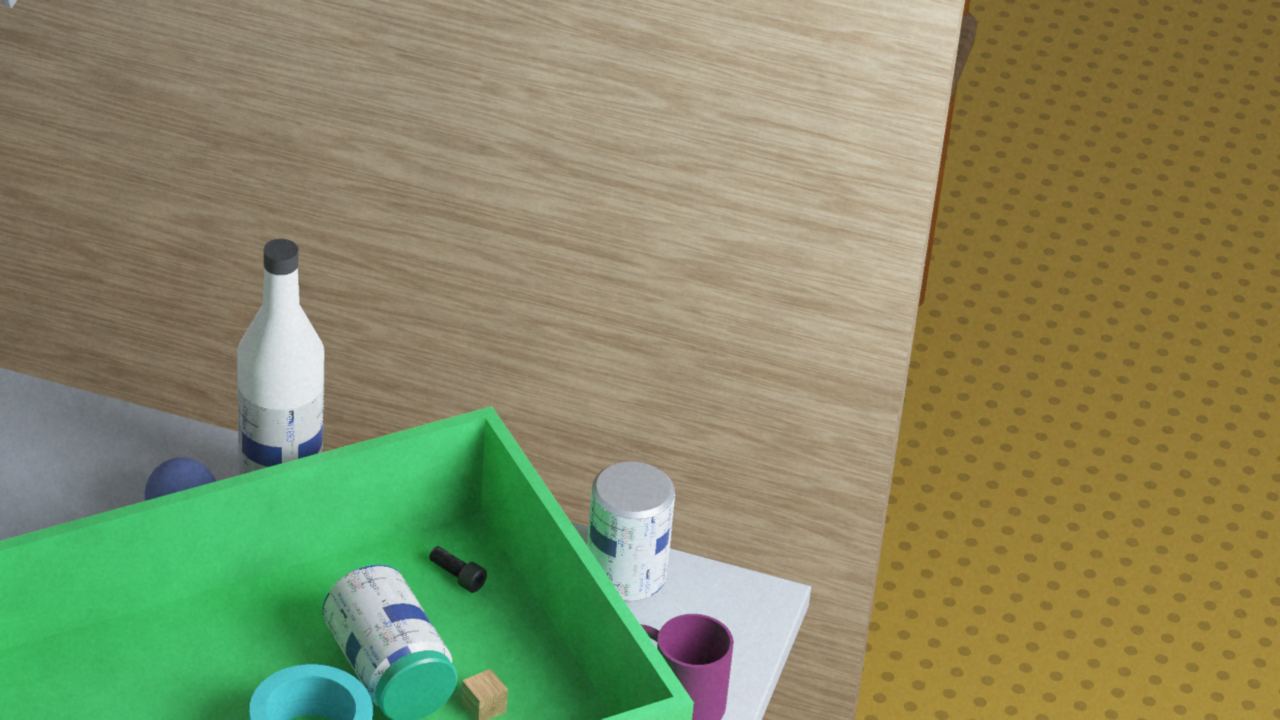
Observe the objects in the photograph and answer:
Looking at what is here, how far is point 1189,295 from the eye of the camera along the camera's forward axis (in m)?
4.724

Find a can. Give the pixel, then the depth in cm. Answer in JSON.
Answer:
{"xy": [632, 527], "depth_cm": 315.9}

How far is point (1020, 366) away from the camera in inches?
180.73

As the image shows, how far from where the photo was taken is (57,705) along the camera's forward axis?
3.076 metres

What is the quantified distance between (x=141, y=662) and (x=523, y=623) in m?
0.339

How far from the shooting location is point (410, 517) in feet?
10.683

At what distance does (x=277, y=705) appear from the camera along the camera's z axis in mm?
3059

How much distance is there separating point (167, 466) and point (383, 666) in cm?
31.8

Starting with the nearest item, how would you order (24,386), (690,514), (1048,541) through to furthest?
(24,386), (690,514), (1048,541)

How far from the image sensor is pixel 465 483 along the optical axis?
128.40 inches

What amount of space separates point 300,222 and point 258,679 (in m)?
0.615

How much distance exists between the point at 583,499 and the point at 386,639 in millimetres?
652

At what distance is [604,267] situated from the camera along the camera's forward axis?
3483 millimetres

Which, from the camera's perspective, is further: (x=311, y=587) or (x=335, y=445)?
(x=335, y=445)

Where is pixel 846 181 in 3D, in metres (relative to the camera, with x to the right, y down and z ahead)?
(0.192, -0.166, 3.327)

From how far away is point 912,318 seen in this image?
340.3cm

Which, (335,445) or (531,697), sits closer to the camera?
(531,697)

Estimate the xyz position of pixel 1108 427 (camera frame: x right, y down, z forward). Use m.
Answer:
(0.590, 0.085, 4.511)

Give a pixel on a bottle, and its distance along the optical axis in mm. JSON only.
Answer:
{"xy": [279, 372], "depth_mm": 3137}
